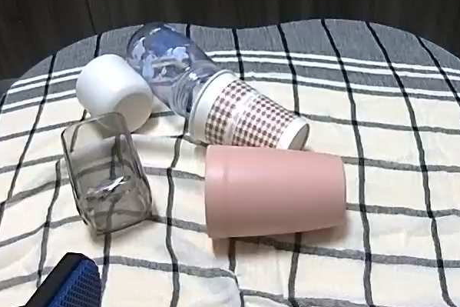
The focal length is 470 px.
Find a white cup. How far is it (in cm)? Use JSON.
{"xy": [108, 85], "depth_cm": 43.8}
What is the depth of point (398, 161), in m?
0.439
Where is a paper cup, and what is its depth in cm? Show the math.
Location: (232, 113)
Edges: (194, 106), (291, 112)
Size in pixels = √((291 − 194)² + (112 − 106)²) = 97 px
Actual size ≈ 8.6 cm
Depth = focal length × actual size / size in pixels = 470 × 8.6 / 97 = 41.7 cm
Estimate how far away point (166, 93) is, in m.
0.458
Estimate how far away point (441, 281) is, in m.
0.342
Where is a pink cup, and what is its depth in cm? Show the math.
Location: (257, 190)
Edges: (205, 192), (345, 188)
Size in pixels = √((345 − 205)² + (192 − 188)²) = 140 px
Actual size ≈ 10.4 cm
Depth = focal length × actual size / size in pixels = 470 × 10.4 / 140 = 34.9 cm
